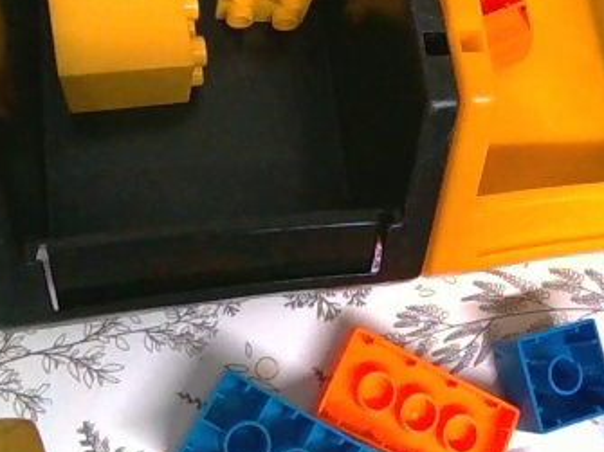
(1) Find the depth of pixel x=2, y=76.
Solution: Roughly 173 millimetres
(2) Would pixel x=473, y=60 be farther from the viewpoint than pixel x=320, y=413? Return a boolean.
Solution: False
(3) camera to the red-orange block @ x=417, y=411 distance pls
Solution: Roughly 232 millimetres
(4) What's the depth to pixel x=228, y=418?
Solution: Roughly 212 millimetres
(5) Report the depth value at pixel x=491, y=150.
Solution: Roughly 262 millimetres
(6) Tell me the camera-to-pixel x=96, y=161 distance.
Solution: Roughly 234 millimetres
